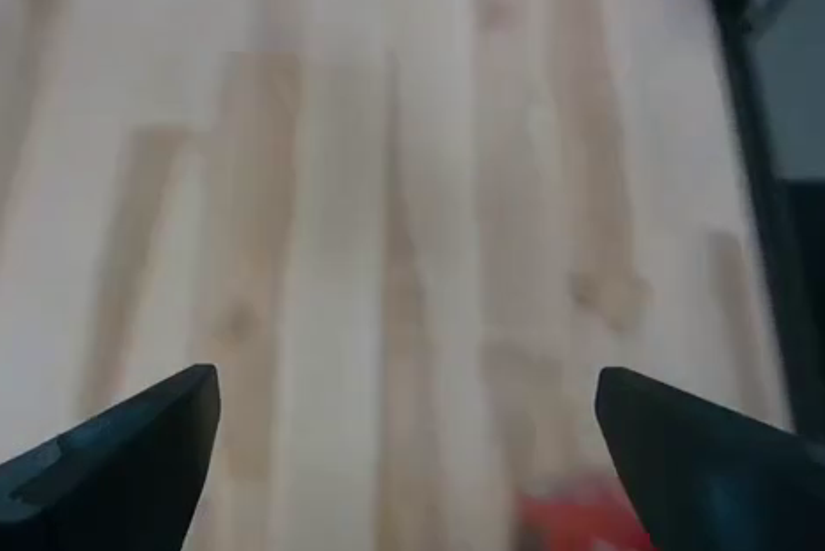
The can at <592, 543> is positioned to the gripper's right.
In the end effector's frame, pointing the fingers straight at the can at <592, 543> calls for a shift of 60 mm right and 73 mm down.
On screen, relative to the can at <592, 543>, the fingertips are higher.
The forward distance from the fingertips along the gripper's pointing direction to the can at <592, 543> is 38 mm.
